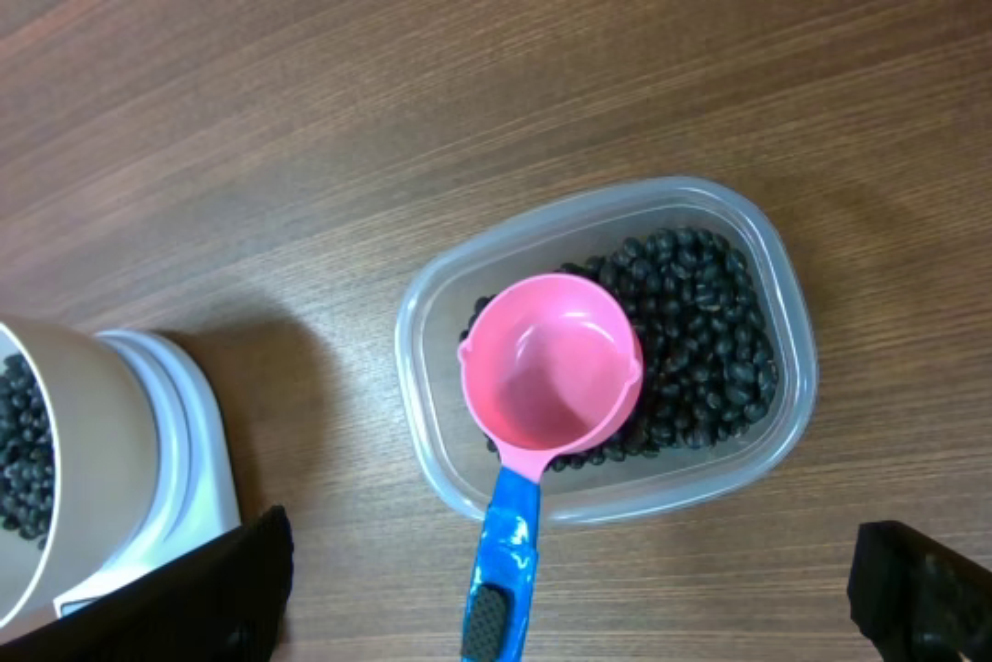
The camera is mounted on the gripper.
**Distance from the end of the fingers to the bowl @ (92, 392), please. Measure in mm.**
Roughly 315 mm.

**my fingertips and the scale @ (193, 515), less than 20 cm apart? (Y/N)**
N

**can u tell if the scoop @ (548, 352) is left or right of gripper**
Looks like left.

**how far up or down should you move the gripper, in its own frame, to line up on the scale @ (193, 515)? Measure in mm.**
The gripper's vertical error to the scale @ (193, 515), expressed in its own frame, is 172 mm down.

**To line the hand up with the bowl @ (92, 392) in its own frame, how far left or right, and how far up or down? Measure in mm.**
To center the bowl @ (92, 392) on the tool axis, the gripper moves 245 mm to the left and 80 mm down.

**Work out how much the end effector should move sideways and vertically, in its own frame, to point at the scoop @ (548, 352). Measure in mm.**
You'd move 16 mm to the left and 48 mm down.

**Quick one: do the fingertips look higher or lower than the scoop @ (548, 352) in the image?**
The fingertips are lower in the image.

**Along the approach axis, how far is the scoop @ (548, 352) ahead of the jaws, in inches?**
Roughly 6.5 in.

